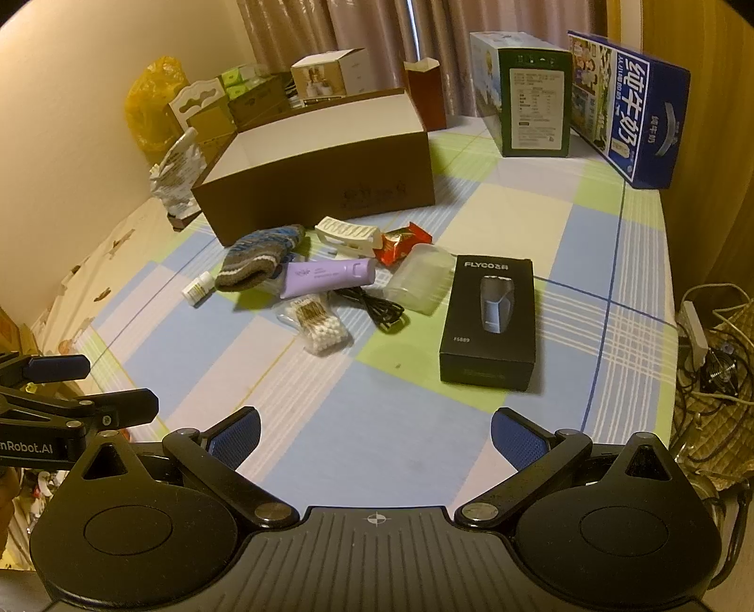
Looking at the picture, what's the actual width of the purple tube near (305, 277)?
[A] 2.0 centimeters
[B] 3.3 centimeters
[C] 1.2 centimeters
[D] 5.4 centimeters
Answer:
[B] 3.3 centimeters
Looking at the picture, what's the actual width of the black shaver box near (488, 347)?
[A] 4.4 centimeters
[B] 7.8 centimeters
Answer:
[B] 7.8 centimeters
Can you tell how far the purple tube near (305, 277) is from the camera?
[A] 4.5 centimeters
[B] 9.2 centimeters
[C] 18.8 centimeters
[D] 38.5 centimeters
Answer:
[D] 38.5 centimeters
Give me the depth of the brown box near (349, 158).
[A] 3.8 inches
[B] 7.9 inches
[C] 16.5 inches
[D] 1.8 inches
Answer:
[C] 16.5 inches
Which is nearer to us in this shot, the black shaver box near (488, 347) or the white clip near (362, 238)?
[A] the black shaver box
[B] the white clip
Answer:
[A] the black shaver box
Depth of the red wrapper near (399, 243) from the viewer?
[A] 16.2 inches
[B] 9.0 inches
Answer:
[A] 16.2 inches
